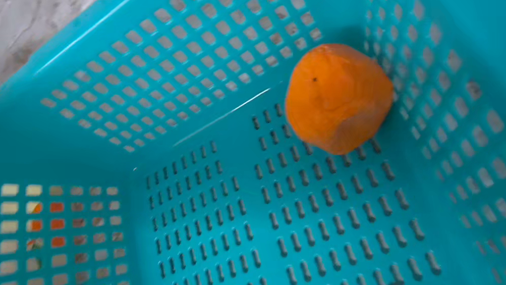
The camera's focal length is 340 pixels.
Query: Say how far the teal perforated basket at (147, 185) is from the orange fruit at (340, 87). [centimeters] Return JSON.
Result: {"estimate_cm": 17.3}
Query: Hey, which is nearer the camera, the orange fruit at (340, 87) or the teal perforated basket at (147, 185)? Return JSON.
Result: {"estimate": "orange fruit"}
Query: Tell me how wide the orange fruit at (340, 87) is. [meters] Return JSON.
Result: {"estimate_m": 0.052}
